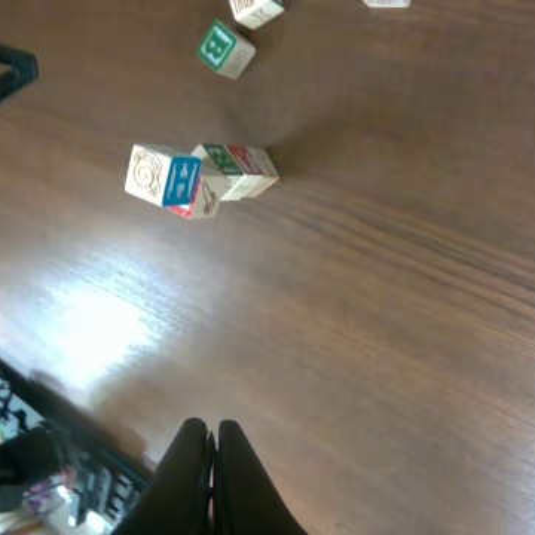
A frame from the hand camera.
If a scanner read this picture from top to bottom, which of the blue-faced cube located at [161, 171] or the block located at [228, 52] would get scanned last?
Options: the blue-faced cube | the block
the blue-faced cube
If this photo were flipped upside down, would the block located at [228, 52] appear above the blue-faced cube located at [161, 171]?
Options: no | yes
no
